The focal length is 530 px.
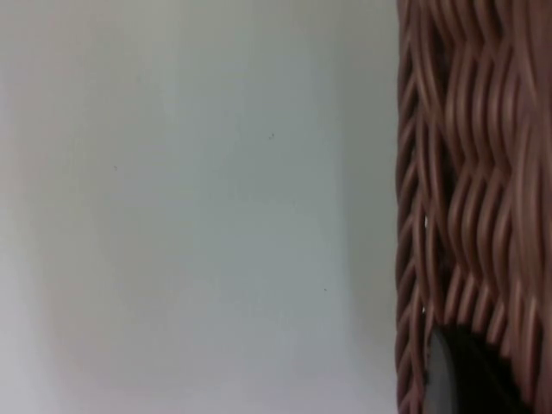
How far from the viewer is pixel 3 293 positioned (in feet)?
0.763

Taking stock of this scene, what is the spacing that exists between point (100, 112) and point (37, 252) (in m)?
0.069

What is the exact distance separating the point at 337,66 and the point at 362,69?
0.66 inches

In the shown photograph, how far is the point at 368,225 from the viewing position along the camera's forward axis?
309 millimetres

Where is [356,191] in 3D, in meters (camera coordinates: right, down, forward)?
(0.044, -0.014, 0.304)

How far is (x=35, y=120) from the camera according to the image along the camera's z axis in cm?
23.2

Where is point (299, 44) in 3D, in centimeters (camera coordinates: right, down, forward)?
(1.1, -9.1, 28.0)

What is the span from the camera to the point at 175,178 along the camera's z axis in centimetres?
25.9

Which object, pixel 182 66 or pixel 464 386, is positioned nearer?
pixel 464 386

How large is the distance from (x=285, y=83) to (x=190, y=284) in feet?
0.380

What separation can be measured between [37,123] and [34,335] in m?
0.094

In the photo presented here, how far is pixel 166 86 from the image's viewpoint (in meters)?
0.254

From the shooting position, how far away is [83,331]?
0.248 meters

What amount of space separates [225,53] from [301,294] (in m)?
0.134

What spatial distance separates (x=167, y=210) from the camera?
25.9cm

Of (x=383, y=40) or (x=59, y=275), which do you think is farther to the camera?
(x=383, y=40)

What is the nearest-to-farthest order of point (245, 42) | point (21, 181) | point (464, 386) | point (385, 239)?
point (464, 386) < point (21, 181) < point (245, 42) < point (385, 239)

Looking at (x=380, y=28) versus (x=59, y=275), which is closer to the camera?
(x=59, y=275)

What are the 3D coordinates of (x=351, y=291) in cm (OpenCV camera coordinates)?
(4.2, 4.4, 30.8)

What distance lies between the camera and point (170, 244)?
0.856 feet

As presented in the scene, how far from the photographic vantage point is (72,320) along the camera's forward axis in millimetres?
245

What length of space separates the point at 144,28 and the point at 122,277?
4.60 inches

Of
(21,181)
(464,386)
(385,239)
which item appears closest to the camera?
(464,386)
